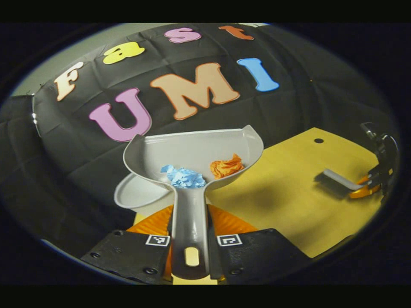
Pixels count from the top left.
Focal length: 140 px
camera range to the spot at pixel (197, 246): 8.1cm
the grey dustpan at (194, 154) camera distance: 19.8cm
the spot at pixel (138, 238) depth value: 5.8cm
